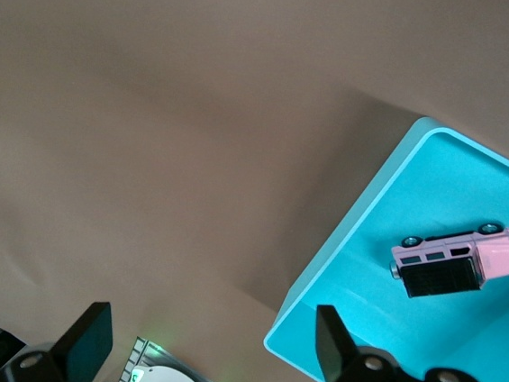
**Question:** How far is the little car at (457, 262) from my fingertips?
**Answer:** 31.1 cm

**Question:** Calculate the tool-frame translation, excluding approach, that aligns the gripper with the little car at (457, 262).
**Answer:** right by 24.0 cm, down by 4.4 cm

